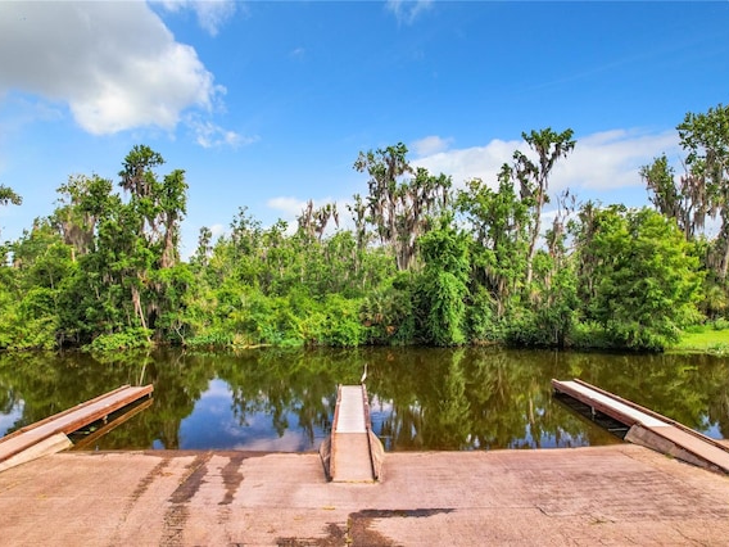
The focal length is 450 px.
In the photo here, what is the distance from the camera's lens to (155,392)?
16505 millimetres

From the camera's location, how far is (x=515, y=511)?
21.9 ft

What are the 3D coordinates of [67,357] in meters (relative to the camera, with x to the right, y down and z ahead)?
(-15.68, 4.44, 23.52)

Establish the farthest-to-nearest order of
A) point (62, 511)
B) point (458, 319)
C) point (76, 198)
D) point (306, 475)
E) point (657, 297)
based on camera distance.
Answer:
point (76, 198) → point (458, 319) → point (657, 297) → point (306, 475) → point (62, 511)

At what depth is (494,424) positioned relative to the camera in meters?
12.7

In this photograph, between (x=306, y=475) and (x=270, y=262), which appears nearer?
(x=306, y=475)

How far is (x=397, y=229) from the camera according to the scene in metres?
38.0

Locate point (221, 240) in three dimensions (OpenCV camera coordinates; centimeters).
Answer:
(-1485, -339, 4655)

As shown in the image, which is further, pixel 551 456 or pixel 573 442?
pixel 573 442

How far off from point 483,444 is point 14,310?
92.7 feet

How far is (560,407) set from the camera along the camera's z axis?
564 inches

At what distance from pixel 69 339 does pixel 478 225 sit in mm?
26609

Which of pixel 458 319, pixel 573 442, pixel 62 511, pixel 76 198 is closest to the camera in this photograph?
pixel 62 511

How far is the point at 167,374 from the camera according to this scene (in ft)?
64.9

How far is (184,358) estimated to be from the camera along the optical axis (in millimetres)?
23518

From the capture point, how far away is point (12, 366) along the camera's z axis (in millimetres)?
20952

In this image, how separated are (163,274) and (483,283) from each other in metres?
19.7

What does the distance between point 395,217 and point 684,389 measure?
25.6 m

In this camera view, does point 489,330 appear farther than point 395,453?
Yes

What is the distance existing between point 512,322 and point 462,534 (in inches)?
887

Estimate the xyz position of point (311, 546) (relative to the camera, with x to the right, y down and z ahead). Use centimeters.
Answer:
(-68, 348, 575)

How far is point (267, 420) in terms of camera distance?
43.4 ft

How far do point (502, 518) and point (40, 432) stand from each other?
10073 millimetres
